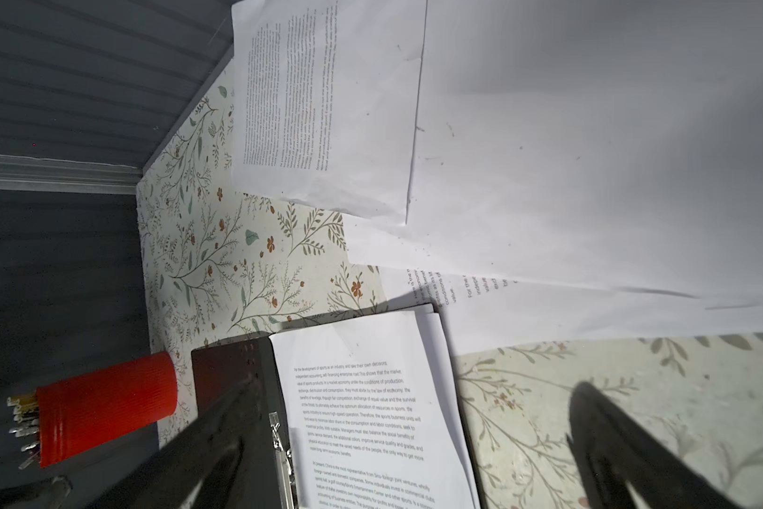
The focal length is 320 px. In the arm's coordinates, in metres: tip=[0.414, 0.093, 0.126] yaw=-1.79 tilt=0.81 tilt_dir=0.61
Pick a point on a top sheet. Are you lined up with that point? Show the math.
Top sheet: at (649, 139)
Going straight down, the gripper lands at: (529, 319)
Error right in the picture ≈ 0.058 m
Error up in the picture ≈ 0.088 m
Picture right, in the arm's axes = (cos(yaw), sin(yaw)) = (cos(-1.79), sin(-1.79)) = (-0.217, -0.976)
Picture up, in the arm's axes = (-sin(yaw), cos(yaw)) = (0.976, -0.217)
Move = error right × picture right + error up × picture up = 0.058 × (-0.217, -0.976) + 0.088 × (0.976, -0.217) = (0.073, -0.076) m
New position = tip + move = (0.414, 0.093) + (0.073, -0.076) = (0.487, 0.017) m
Length of the move = √(0.073² + (-0.076)²) = 0.105 m
Lined up (within 0.02 m)? 0.105 ≥ 0.02, so no
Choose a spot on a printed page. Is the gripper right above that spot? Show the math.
Printed page: at (329, 35)
Going straight down, the gripper lands at: (529, 319)
Error right in the picture ≈ -0.173 m
Error up in the picture ≈ 0.216 m
Picture right, in the arm's axes = (cos(yaw), sin(yaw)) = (cos(-1.79), sin(-1.79)) = (-0.217, -0.976)
Picture up, in the arm's axes = (-sin(yaw), cos(yaw)) = (0.976, -0.217)
Move = error right × picture right + error up × picture up = -0.173 × (-0.217, -0.976) + 0.216 × (0.976, -0.217) = (0.248, 0.122) m
New position = tip + move = (0.414, 0.093) + (0.248, 0.122) = (0.662, 0.215) m
Length of the move = √(0.248² + 0.122²) = 0.276 m
Lined up (within 0.02 m)? 0.276 ≥ 0.02, so no
